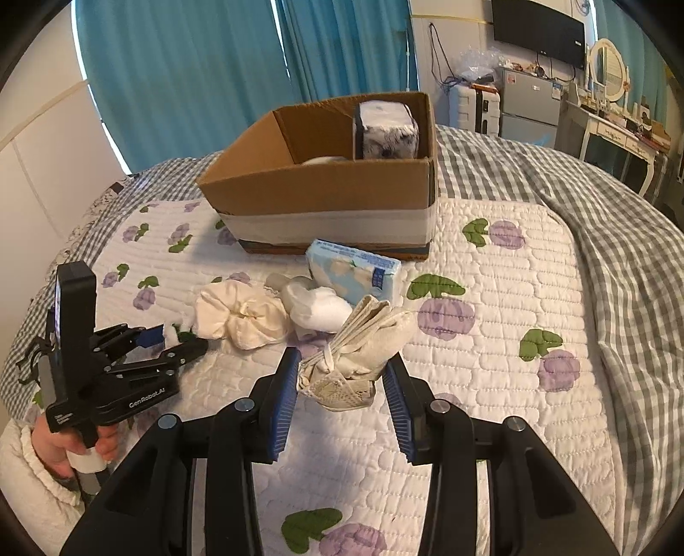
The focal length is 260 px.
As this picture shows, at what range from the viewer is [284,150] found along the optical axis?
0.350m

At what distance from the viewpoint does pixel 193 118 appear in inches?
36.43

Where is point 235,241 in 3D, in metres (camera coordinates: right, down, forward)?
(-0.138, -0.060, 0.322)

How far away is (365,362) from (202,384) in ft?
0.594

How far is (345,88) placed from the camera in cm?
161.6

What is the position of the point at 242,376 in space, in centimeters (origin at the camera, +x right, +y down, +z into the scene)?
(-8.7, 7.8, 21.0)

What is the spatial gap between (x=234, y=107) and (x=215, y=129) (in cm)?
20.7

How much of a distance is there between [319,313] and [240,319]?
7.6 cm

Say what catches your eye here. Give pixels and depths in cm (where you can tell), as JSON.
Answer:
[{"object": "cardboard box", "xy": [325, 188], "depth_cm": 19.4}, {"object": "wrapped soft pack", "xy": [385, 128], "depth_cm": 17.1}, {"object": "cream scrunchie-like cloth", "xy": [238, 317], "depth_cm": 21.7}, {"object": "blue tissue pack", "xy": [355, 273], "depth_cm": 19.1}, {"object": "grey checked sheet", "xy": [619, 239]}]

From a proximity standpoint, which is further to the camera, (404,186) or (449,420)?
(404,186)

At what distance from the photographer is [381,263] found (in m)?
0.185

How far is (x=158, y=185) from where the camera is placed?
21.05 inches

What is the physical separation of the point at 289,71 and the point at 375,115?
79.18 inches

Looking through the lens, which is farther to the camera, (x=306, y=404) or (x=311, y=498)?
(x=306, y=404)

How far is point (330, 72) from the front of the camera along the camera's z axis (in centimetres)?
152.7

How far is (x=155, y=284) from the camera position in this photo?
1.020 ft

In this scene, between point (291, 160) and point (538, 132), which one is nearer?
point (291, 160)

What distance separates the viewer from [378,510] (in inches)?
5.00
